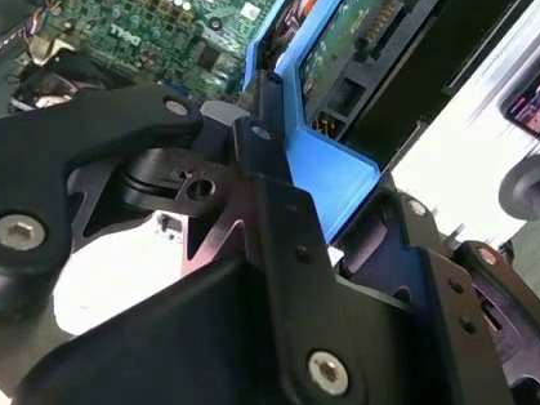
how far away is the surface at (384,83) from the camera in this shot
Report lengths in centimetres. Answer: The camera is 13 centimetres from the surface at (384,83).
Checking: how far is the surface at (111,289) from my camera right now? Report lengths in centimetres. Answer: Depth: 62 centimetres.
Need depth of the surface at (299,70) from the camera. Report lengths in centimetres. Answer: About 16 centimetres.
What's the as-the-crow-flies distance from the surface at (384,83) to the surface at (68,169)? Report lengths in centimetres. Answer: About 8 centimetres.
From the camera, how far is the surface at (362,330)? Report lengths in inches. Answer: It's about 3 inches away.
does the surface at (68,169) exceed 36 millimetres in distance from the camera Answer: yes
